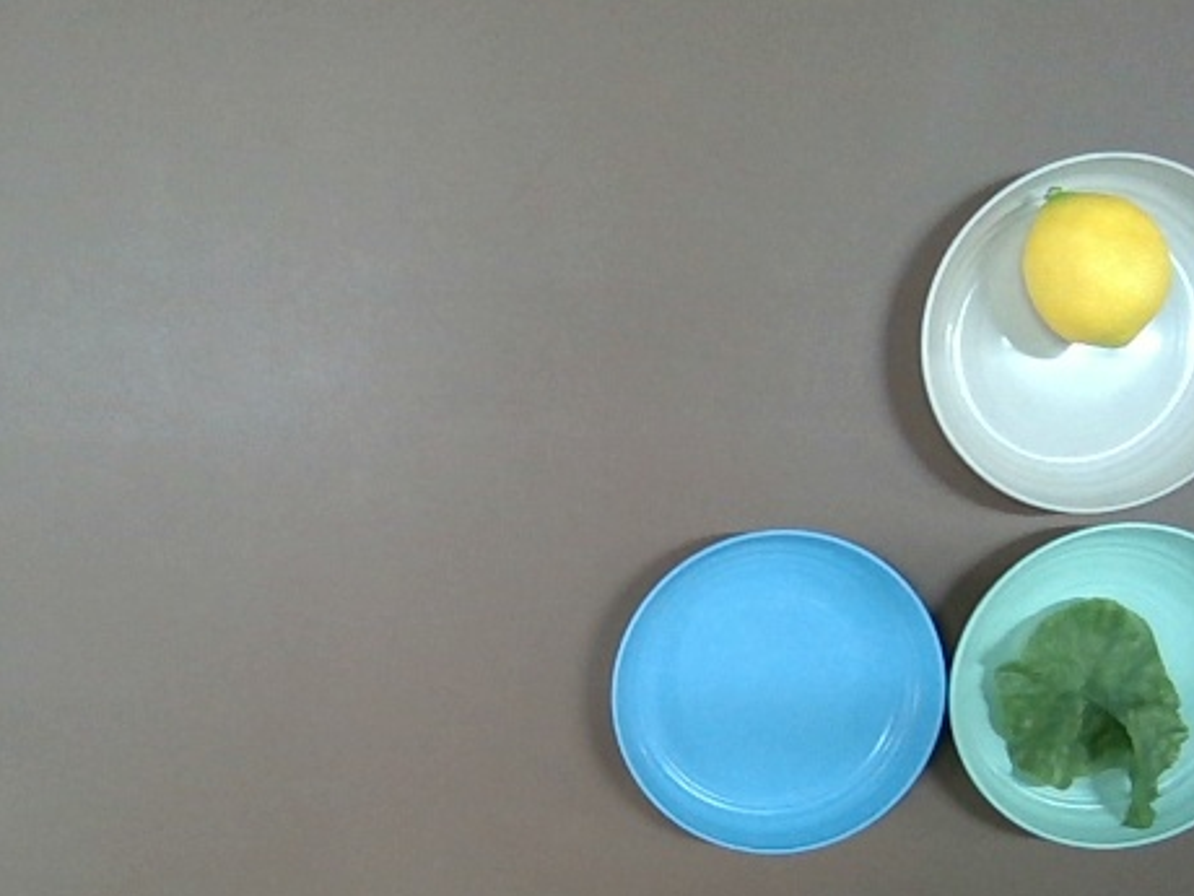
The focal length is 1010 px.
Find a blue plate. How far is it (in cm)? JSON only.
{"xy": [782, 663], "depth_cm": 61.6}
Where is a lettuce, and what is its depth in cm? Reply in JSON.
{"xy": [1086, 697], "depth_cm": 60.9}
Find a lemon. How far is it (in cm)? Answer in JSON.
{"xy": [1099, 255], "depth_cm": 52.6}
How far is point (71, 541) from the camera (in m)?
0.62
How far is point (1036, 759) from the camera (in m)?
0.61
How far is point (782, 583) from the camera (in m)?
0.61
